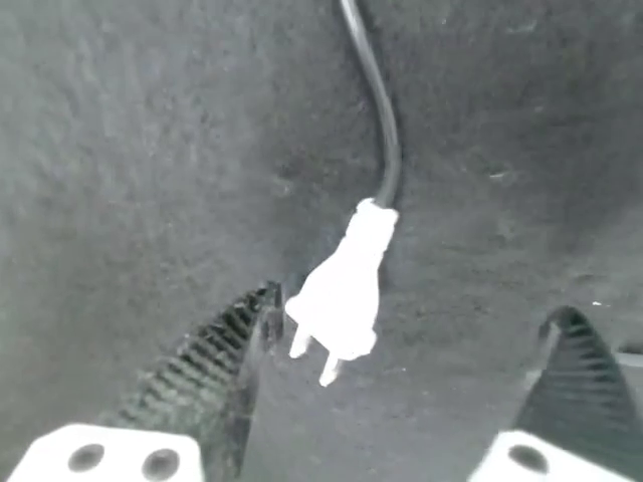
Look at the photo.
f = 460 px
Now find how far the white two-prong plug located at (x=340, y=295) is from the surface at (x=560, y=273).
(A) 0.067m
(B) 0.107m
A
If I drew a straight line from the surface at (x=213, y=137) to the surface at (x=629, y=218), how long would it be?
(A) 0.075m
(B) 0.114m
B
I want to know how far the white two-prong plug located at (x=340, y=295) is from the camera.
(A) 0.294m
(B) 0.086m
(C) 0.195m
(D) 0.130m
D
the surface at (x=213, y=137) or the surface at (x=126, y=375) nearer to camera
(A) the surface at (x=213, y=137)
(B) the surface at (x=126, y=375)
A
